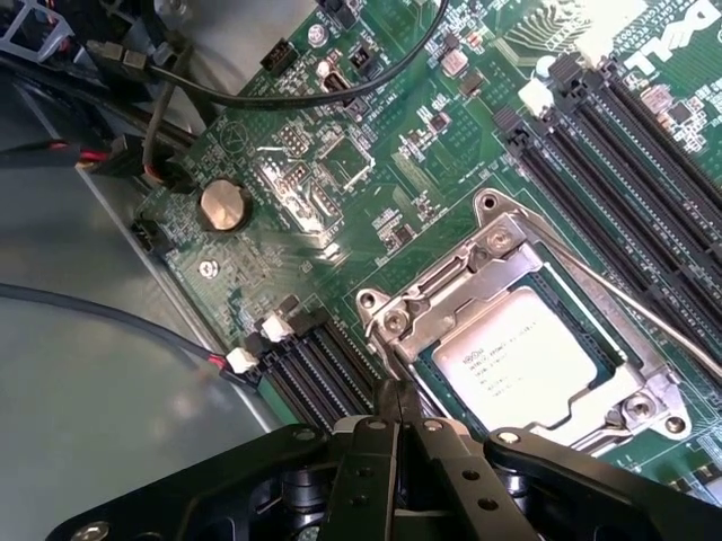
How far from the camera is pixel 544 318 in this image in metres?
0.14

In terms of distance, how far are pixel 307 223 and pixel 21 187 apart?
0.337 ft

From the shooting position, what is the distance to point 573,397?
145mm

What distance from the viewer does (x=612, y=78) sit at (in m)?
0.13

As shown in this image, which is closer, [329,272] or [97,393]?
[97,393]

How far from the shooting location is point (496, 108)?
0.491 ft

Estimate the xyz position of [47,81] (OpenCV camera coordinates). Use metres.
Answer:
(-0.136, -0.085, 0.191)

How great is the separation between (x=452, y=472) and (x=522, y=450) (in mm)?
21

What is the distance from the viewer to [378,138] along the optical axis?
16.2 centimetres

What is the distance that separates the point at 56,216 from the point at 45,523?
10.9 centimetres

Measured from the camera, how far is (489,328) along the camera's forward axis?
0.492 ft

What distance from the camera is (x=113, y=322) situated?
6.06 inches

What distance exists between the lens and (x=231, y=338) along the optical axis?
0.618ft

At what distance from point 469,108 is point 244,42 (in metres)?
0.10

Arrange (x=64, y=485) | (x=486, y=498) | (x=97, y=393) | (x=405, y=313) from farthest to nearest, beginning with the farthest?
1. (x=405, y=313)
2. (x=97, y=393)
3. (x=64, y=485)
4. (x=486, y=498)

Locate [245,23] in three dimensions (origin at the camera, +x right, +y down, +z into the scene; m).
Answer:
(-0.049, -0.108, 0.187)

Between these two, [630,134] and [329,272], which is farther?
[329,272]

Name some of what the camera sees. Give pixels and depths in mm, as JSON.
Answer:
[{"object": "coin battery", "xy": [223, 205], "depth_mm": 177}, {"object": "thin metal lever", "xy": [643, 309], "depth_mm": 140}, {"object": "cpu", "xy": [529, 353], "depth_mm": 147}, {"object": "green motherboard", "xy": [372, 158], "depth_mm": 164}]
